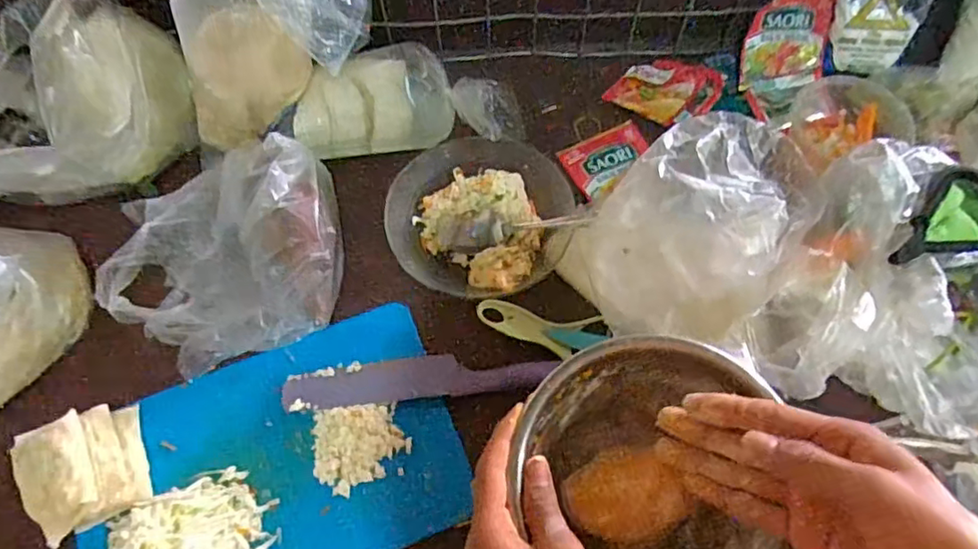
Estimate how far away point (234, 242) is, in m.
0.474
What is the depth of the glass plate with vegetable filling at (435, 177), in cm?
54.3
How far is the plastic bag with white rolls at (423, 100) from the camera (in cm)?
58.6
